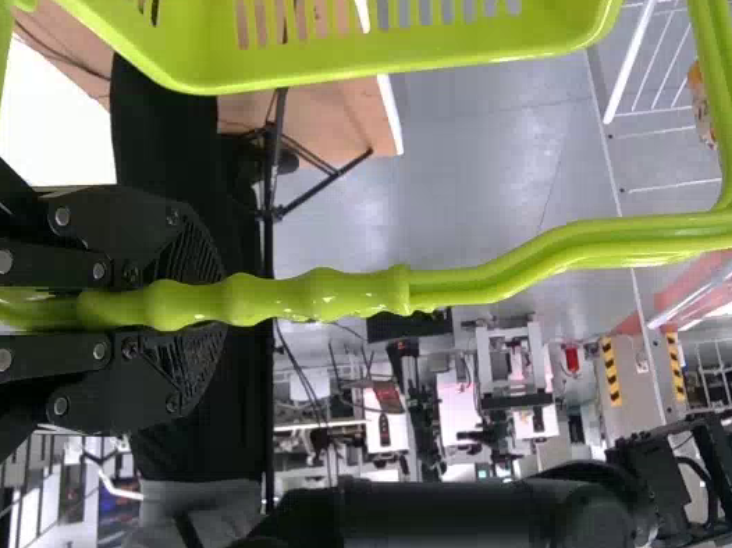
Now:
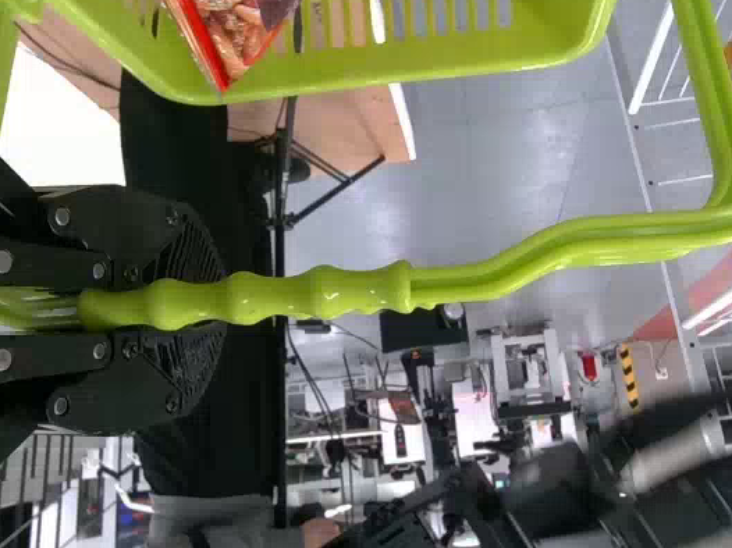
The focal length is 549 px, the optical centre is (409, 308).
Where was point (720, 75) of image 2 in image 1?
moved
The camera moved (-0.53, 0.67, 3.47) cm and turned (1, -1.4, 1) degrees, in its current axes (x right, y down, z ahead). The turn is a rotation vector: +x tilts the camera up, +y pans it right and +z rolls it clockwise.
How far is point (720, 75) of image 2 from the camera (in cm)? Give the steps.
Match in image 1: it moved, so can't triangulate
Depth: about 18.2 cm
